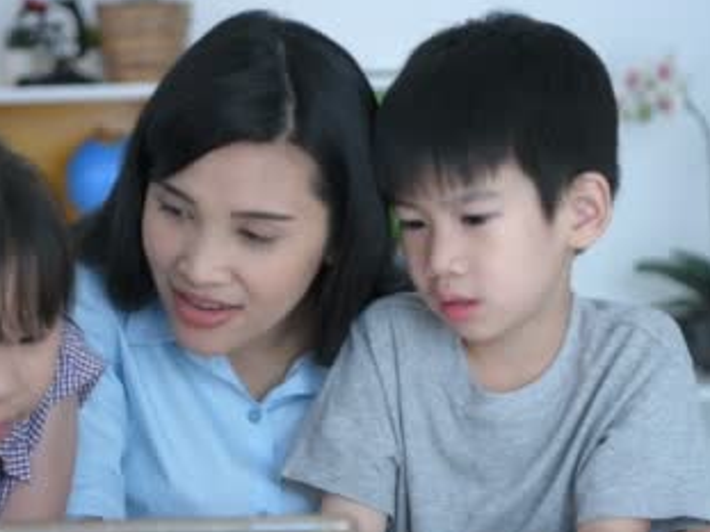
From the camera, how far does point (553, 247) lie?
4.19ft

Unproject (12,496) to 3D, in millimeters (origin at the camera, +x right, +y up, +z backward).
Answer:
(-274, -185, -1196)

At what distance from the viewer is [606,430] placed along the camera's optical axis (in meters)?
1.24

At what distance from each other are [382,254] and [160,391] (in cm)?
25

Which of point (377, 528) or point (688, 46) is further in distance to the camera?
point (688, 46)

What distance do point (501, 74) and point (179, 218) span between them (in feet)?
0.98

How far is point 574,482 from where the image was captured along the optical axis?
126 cm

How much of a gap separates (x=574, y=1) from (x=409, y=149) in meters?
2.09

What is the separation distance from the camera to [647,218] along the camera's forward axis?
331 cm

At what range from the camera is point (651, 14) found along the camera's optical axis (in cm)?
329

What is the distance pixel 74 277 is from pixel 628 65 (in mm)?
2334

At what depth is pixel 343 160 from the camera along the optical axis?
132cm

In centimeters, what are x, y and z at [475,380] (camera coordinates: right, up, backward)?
(10, -10, -129)

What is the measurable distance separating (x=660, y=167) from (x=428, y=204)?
215 cm

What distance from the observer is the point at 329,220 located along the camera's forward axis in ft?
4.39

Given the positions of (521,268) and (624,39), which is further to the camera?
(624,39)

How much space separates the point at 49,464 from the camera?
48.1 inches

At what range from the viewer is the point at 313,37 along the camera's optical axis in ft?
4.41

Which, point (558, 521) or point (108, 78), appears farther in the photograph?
point (108, 78)

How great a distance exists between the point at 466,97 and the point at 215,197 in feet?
0.74

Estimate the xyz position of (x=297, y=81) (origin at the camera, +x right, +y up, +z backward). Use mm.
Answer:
(-49, 159, -1296)
